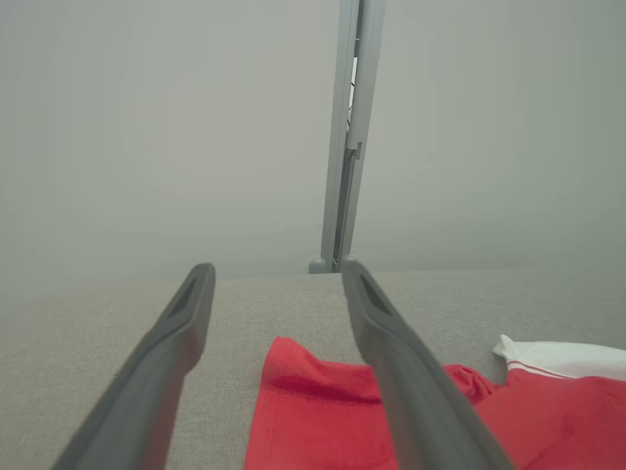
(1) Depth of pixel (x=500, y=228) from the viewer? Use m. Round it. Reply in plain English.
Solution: The range from the camera to pixel (x=500, y=228) is 0.79 m.
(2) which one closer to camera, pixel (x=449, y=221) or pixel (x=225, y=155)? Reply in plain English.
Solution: In this photo, of pixel (x=449, y=221) and pixel (x=225, y=155), the one closer to the camera is pixel (x=225, y=155).
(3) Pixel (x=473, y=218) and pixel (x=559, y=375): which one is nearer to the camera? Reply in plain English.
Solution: Looking at pixel (x=473, y=218) and pixel (x=559, y=375), what sits nearer the lens is pixel (x=559, y=375).
